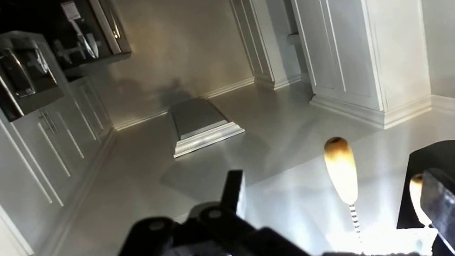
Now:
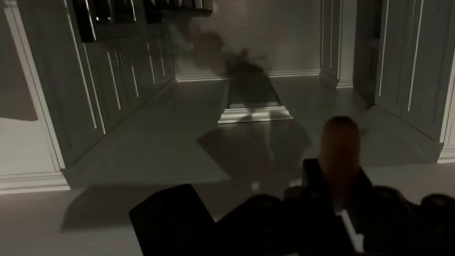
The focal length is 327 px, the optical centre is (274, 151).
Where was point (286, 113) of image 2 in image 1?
[237, 127]
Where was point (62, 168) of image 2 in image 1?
[30, 254]
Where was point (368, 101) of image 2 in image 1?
[308, 93]
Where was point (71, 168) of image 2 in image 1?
[42, 251]
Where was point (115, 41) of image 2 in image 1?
[42, 110]
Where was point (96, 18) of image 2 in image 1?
[17, 93]
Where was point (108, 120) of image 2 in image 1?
[62, 191]
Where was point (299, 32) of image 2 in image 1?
[222, 48]
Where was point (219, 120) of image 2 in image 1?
[175, 154]
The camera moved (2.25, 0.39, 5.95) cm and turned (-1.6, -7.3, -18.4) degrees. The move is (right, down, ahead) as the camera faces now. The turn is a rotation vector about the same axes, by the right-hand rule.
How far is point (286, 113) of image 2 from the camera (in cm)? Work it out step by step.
Same point in image 1: (237, 127)
Lens distortion: small
Without the rotation = (237, 127) rotated by (1.6, 7.3, 18.4) degrees = (289, 114)
Shift in x = 289 − 286 = 3 px, too small to triangulate
Depth by eye ≈ 258.6 cm
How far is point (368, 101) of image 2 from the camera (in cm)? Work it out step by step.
Same point in image 1: (308, 93)
Lens distortion: small
Without the rotation = (308, 93) rotated by (1.6, 7.3, 18.4) degrees = (369, 103)
Shift in y = 103 − 101 = 2 px, too small to triangulate
Depth by eye ≈ 303.9 cm
